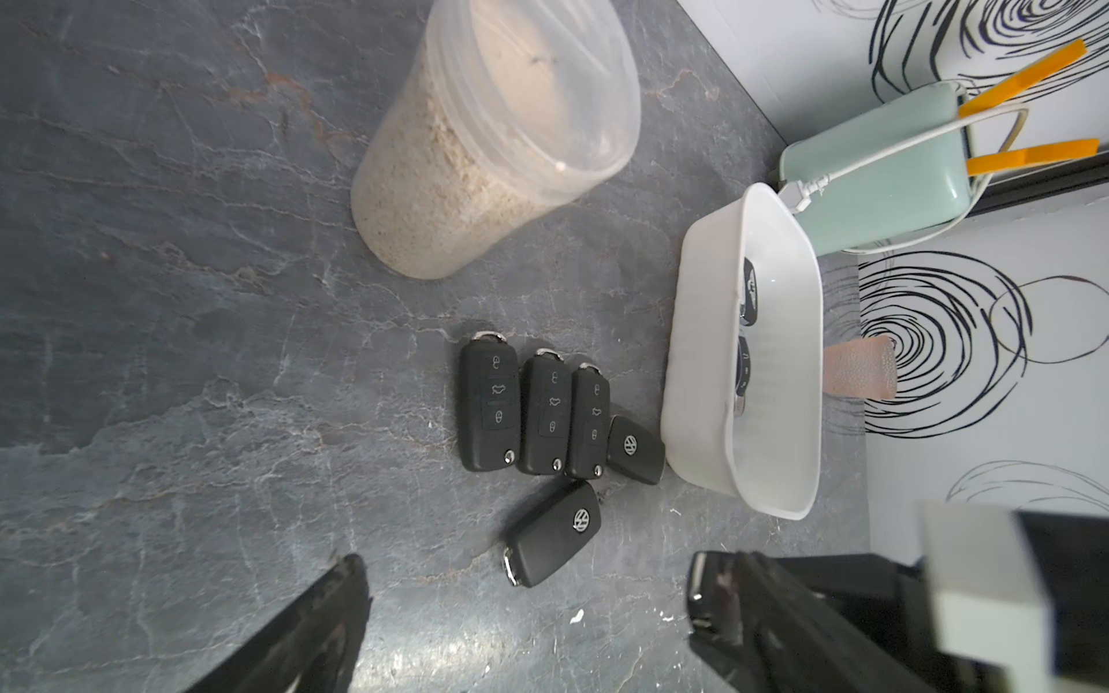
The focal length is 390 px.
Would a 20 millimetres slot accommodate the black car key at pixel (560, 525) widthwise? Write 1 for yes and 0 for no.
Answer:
0
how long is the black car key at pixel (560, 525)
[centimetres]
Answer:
I'd guess 6.7 centimetres.
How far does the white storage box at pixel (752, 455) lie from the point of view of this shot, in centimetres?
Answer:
It's about 38.5 centimetres away.
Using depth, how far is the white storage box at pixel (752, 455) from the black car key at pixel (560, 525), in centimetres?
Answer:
It's about 25.3 centimetres.
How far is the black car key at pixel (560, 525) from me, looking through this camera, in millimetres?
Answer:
224 millimetres.
